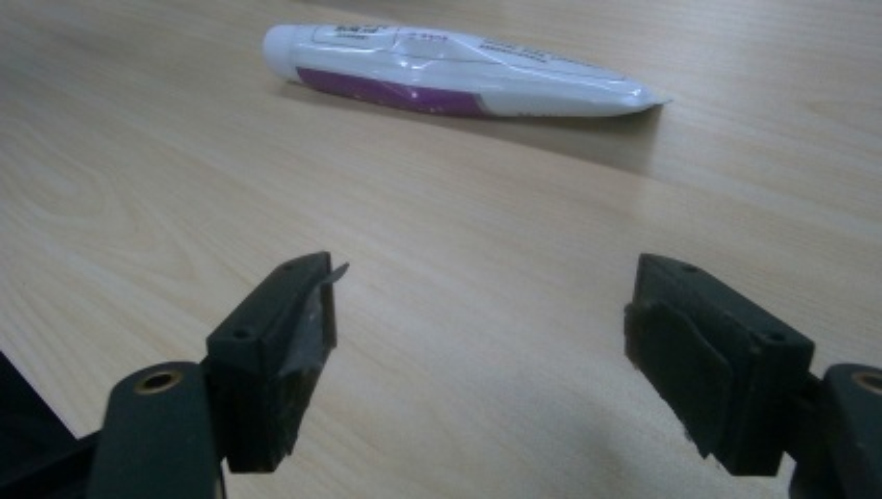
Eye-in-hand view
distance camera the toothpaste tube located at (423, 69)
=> approx. 8.1 in
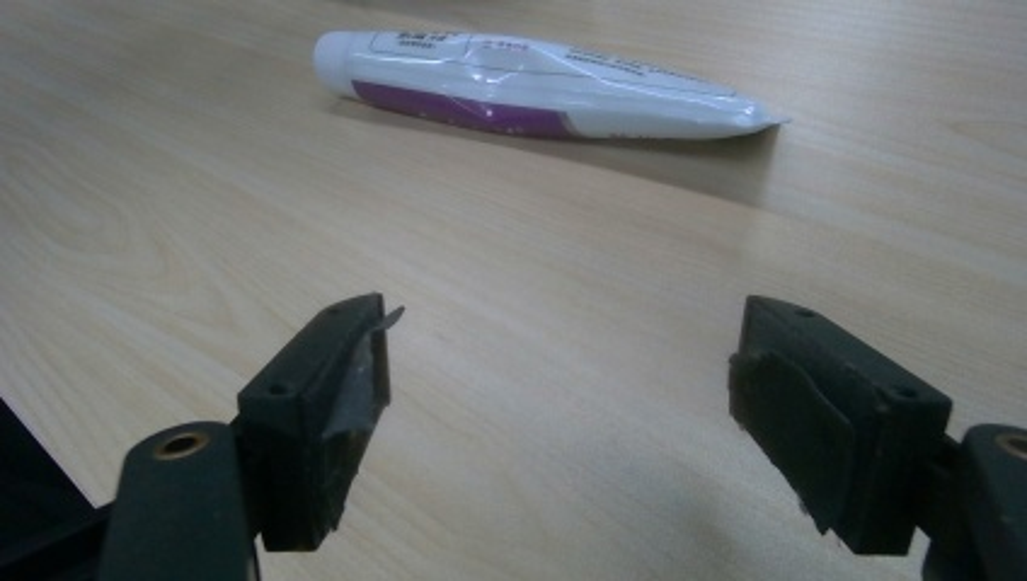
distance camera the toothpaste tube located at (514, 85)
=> approx. 8.0 in
